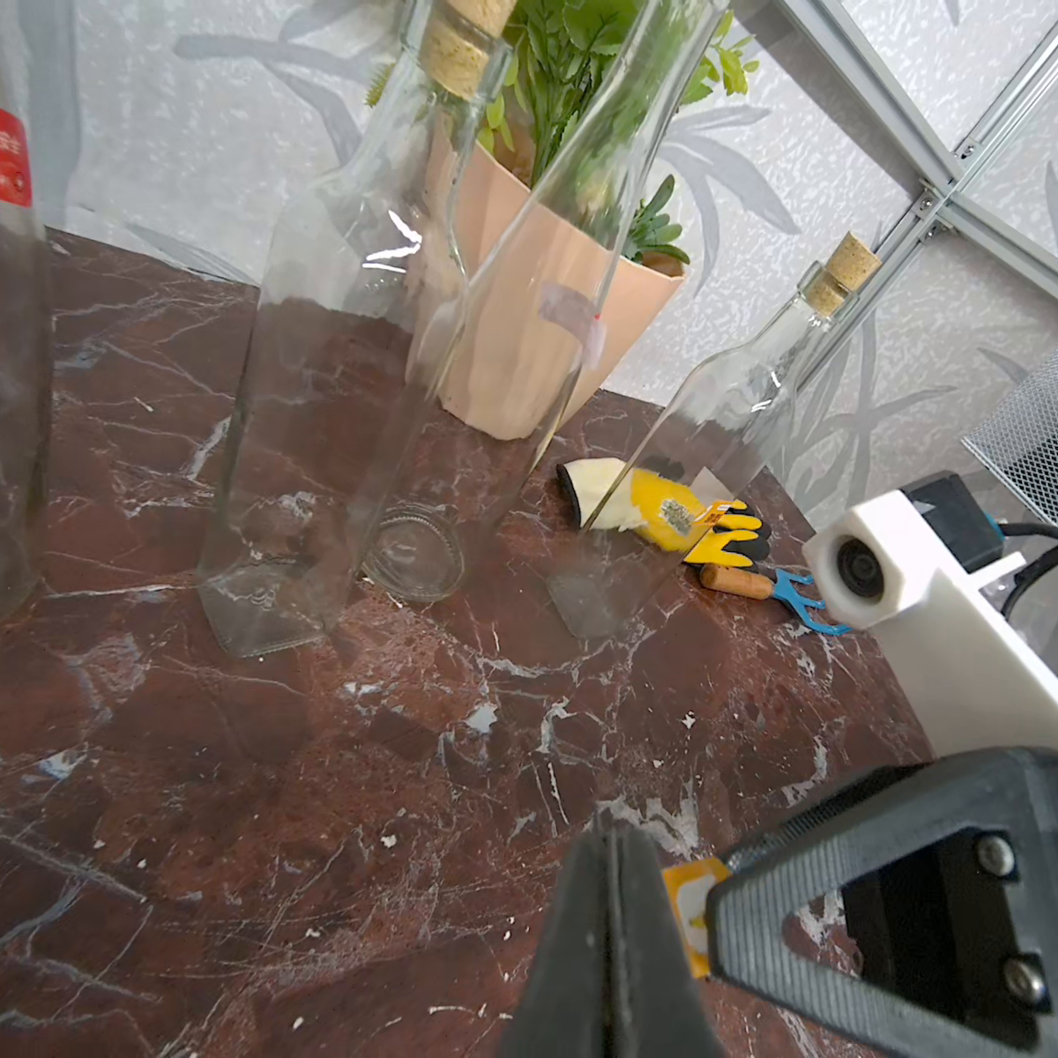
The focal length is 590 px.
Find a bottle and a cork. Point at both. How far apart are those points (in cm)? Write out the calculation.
Bottle: pixel (651, 504), depth ≈ 36.1 cm
Cork: pixel (852, 266), depth ≈ 29.2 cm
Difference across the image ≈ 14.3 cm
Depth difference = 36.1 - 29.2 = 6.9 cm
Straight-line distance = √(difference across the image² + depth difference²) = √(14.3² + 6.9²) = 15.9 cm
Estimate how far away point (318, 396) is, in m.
0.20
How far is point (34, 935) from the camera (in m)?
0.19
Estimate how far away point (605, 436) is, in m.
0.64
